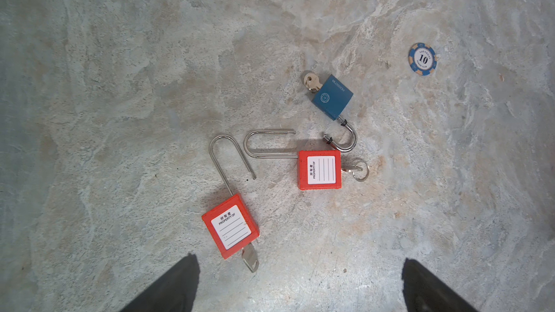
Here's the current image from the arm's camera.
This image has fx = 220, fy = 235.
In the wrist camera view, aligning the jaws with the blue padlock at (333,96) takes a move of 4.0 centimeters right and 2.2 centimeters up.
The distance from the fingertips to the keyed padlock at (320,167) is 13.8 centimeters.
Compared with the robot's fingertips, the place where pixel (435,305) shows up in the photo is lower.
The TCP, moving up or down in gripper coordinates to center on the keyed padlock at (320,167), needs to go 3.7 centimeters down.
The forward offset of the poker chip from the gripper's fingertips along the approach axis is 23.6 centimeters.
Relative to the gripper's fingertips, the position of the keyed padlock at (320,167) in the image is higher.
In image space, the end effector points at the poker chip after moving up.
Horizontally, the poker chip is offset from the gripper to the right.
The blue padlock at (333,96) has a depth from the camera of 24.4 centimeters.
